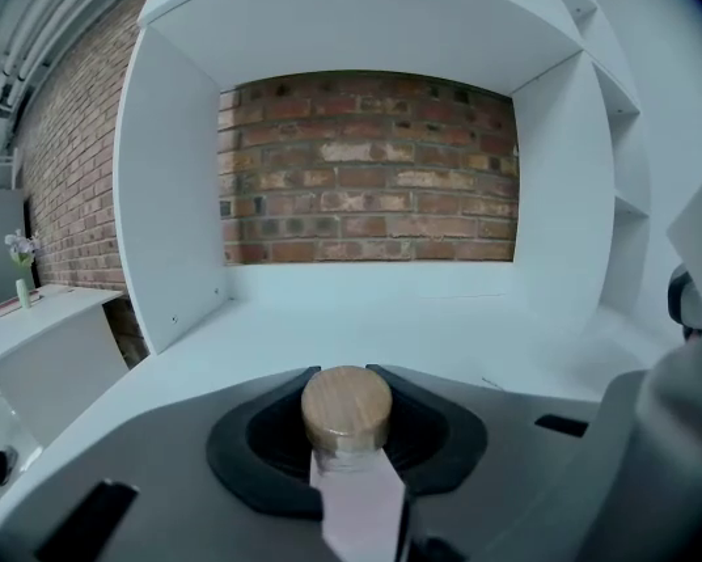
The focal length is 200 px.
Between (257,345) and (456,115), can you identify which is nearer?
(257,345)

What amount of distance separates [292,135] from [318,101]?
0.346 ft

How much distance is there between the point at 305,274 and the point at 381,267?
0.525 feet

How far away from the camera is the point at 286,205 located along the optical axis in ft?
1.420

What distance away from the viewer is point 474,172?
1.395ft

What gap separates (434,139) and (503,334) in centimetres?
44.7

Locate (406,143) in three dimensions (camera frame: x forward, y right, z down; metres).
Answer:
(0.401, 0.136, -0.322)

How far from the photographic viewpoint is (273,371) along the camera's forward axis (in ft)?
0.703

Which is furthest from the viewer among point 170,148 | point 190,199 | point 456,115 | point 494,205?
point 494,205

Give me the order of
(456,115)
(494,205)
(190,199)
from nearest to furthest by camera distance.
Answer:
(190,199), (456,115), (494,205)

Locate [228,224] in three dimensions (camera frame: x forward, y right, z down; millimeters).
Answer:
(436, -310, -143)

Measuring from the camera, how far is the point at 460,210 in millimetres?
455

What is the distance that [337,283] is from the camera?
0.414 meters

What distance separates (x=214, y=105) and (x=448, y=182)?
1.847ft

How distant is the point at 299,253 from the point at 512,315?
48.9 cm

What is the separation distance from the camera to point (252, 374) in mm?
206

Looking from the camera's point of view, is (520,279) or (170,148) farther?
(520,279)

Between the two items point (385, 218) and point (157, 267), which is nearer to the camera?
point (157, 267)

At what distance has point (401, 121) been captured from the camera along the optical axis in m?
0.383

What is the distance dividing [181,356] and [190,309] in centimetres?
10.3

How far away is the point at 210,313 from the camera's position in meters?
0.337

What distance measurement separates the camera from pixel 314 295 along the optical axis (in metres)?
0.418

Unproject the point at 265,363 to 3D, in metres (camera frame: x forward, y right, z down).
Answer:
(0.226, -0.107, 0.105)
